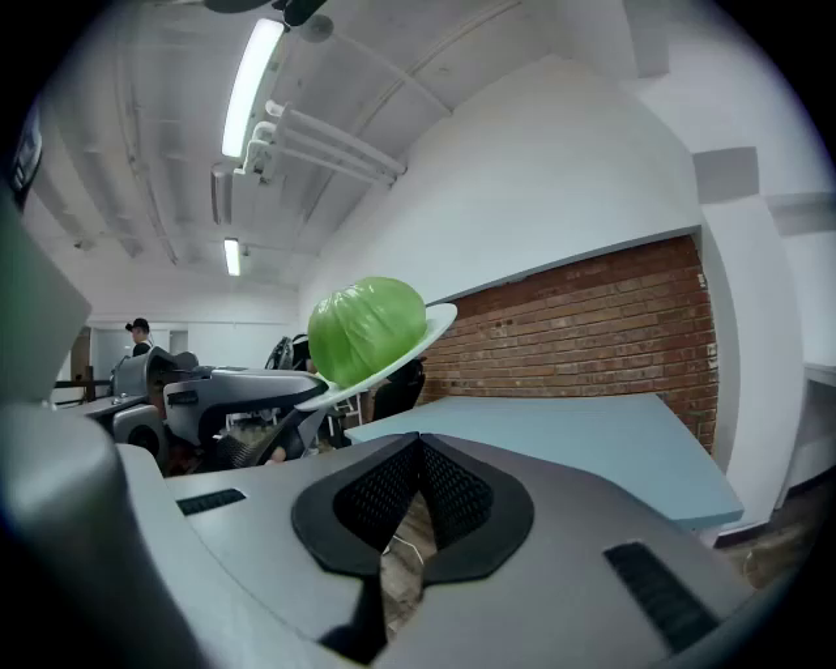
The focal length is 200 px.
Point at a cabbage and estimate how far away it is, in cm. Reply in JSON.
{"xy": [361, 328], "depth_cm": 10.7}
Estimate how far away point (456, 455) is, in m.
0.080
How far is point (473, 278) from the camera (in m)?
1.084
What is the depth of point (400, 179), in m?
1.580
